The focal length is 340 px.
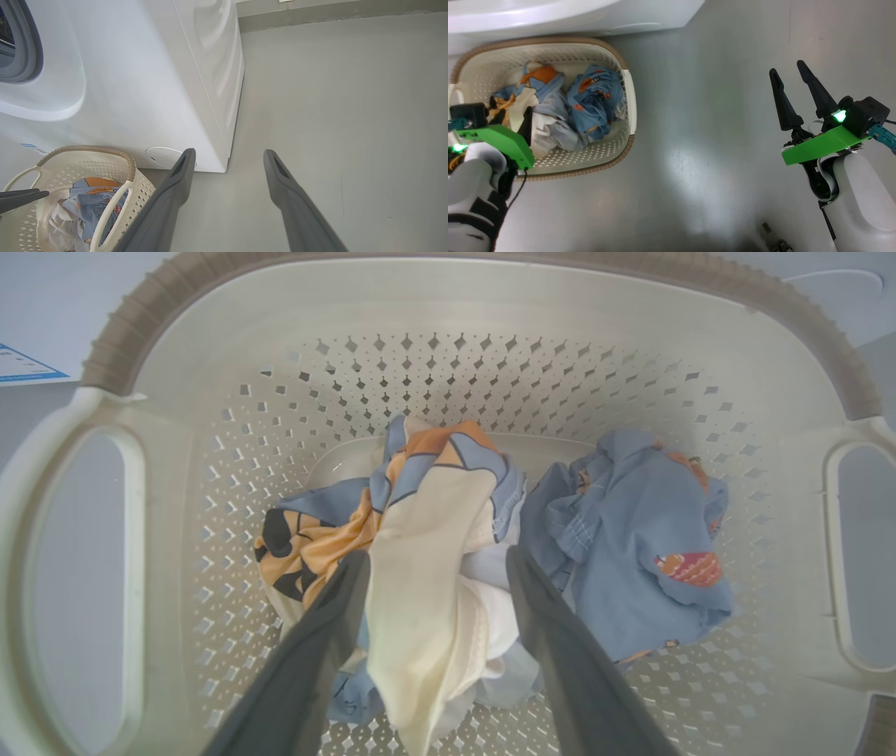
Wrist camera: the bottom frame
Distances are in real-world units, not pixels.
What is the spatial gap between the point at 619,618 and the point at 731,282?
0.460 ft

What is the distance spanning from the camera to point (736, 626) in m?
0.182

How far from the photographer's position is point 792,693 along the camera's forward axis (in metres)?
0.150

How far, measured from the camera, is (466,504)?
0.140 meters

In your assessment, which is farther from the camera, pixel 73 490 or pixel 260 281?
pixel 73 490

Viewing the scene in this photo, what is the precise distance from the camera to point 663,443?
199 millimetres

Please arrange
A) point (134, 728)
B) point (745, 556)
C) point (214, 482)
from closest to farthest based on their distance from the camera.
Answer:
point (134, 728) < point (214, 482) < point (745, 556)

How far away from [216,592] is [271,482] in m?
0.056

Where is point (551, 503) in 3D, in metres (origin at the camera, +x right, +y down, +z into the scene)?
(0.058, 0.004, 0.194)

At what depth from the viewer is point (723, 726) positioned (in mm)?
170

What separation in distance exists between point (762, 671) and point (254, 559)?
10.13 inches

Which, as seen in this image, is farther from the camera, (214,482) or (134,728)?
(214,482)

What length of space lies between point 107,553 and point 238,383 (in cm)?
19.5

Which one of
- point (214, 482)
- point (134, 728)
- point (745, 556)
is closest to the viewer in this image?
point (134, 728)

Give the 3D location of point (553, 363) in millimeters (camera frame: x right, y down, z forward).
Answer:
(49, -61, 158)

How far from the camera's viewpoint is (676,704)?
0.196 meters

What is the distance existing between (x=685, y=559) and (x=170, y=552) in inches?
7.61

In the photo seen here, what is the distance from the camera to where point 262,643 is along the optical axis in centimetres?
16.9

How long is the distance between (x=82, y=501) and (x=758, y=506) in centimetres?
41.2

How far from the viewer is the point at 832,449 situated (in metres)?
0.138

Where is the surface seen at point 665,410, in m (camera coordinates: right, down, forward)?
(0.115, -0.045, 0.180)

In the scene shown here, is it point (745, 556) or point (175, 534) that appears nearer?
point (175, 534)

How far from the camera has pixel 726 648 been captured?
184 mm
